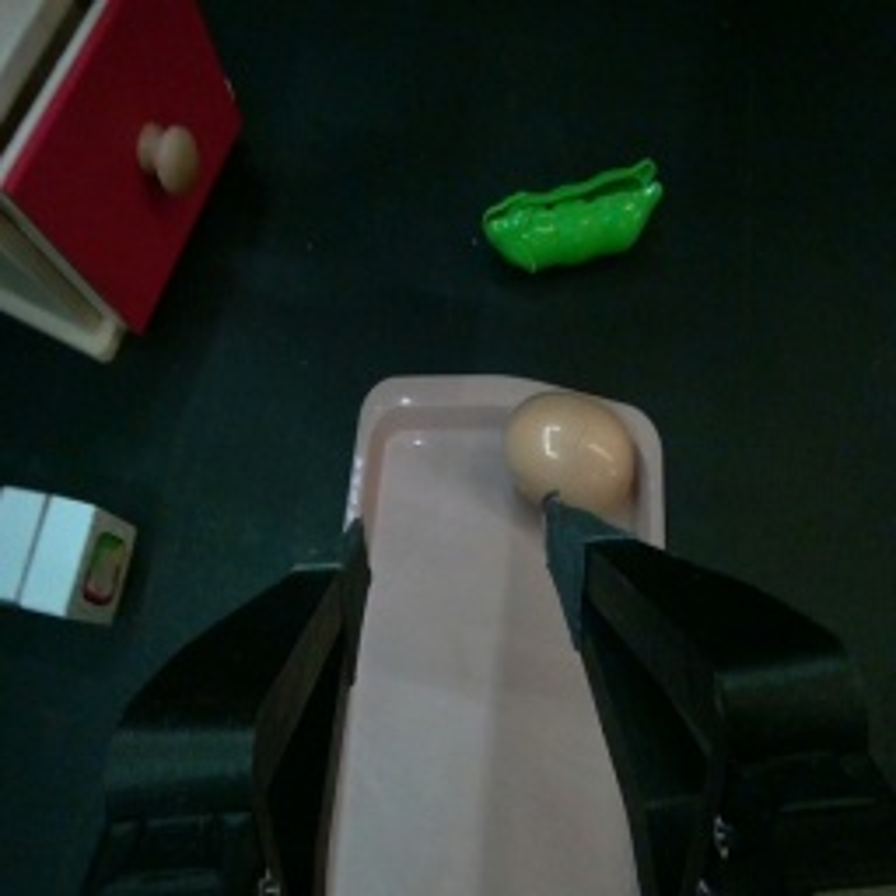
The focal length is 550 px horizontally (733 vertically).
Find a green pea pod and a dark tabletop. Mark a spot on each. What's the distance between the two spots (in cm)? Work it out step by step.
Green pea pod: pixel (575, 218), depth ≈ 28.8 cm
Dark tabletop: pixel (771, 316), depth ≈ 29.7 cm
Offset across the image ≈ 11.7 cm
Depth offset = 29.7 - 28.8 = 0.9 cm
Straight-line distance = √(offset across the image² + depth offset²) = √(11.7² + 0.9²) = 11.7 cm
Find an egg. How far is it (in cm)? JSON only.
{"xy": [568, 449], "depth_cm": 24.2}
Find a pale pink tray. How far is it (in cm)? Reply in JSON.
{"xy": [456, 701], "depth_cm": 25.0}
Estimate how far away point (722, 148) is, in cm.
32.7
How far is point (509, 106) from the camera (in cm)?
33.8
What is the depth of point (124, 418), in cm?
29.0
